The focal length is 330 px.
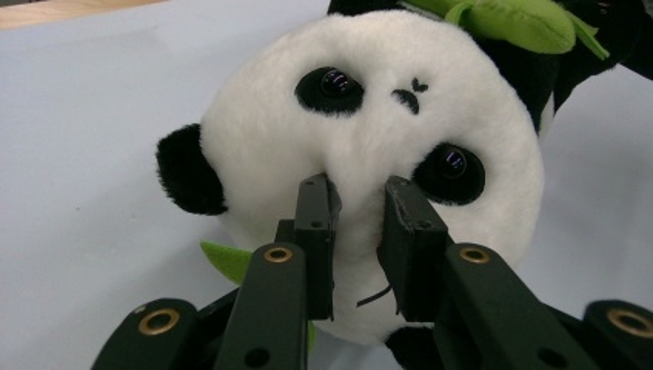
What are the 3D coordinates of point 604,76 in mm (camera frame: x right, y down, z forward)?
(345, -133, 408)

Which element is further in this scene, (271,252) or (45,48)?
(45,48)

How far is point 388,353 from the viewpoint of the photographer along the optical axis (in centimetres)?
15.4

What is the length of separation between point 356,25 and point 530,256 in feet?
0.610

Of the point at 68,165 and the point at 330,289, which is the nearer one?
the point at 330,289

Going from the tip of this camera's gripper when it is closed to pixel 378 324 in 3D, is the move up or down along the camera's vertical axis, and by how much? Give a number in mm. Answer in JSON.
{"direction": "down", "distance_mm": 37}

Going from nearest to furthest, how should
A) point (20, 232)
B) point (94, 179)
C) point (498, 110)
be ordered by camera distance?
point (498, 110) → point (20, 232) → point (94, 179)

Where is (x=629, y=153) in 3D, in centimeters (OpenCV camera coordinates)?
(28.4, -2.9, 30.9)

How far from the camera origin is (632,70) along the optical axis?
0.440 m

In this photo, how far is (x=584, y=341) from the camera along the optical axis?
0.195 feet

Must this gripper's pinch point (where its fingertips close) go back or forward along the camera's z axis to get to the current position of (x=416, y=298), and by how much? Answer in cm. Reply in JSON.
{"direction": "back", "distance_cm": 3.5}

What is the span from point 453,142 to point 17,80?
261mm

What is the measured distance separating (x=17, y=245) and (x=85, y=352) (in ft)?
0.202

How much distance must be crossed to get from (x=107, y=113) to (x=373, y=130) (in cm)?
18.9

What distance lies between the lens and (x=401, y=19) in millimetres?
103

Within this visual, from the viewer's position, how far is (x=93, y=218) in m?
0.165

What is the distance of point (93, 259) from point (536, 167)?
0.186 m

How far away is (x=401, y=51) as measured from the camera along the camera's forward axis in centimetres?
9.7

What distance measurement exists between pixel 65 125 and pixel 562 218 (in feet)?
1.088

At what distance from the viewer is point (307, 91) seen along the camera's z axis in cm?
10.1

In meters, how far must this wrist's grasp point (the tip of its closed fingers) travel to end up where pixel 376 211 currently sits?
0.015

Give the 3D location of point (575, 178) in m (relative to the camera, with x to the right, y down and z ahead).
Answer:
(0.203, -0.005, 0.269)

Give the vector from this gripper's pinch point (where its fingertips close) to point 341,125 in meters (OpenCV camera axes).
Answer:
(-0.006, -0.024, -0.014)

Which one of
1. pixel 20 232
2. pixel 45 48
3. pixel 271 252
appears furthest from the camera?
pixel 45 48

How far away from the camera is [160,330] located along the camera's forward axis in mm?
55

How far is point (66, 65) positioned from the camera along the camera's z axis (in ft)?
0.739

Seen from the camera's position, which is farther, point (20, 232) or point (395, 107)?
point (20, 232)
